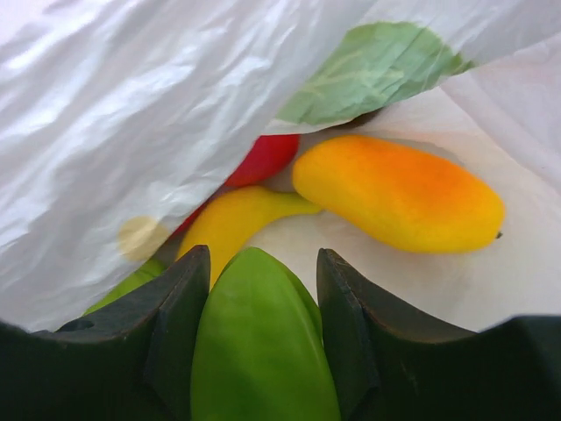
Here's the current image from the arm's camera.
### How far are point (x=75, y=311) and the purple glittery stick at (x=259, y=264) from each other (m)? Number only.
not found

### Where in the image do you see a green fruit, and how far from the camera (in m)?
(x=261, y=351), 0.109 metres

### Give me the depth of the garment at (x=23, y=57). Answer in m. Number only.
not in the image

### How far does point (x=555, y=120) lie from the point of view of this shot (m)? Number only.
0.245

